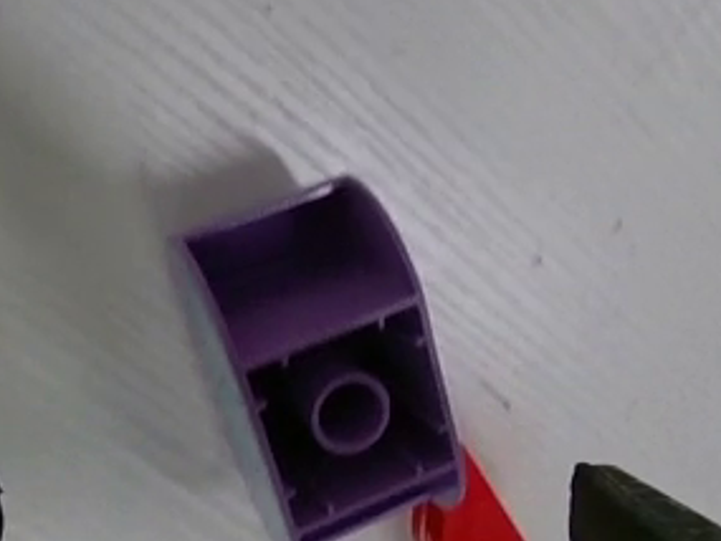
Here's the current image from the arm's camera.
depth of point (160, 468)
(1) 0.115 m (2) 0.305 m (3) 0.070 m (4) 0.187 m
4
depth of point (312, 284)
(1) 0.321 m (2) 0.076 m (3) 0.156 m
3
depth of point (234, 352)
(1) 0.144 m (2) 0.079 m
1
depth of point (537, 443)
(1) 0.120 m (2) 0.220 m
2
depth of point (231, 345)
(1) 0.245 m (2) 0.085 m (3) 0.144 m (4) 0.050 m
3
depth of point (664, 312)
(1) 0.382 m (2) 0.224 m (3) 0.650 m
2
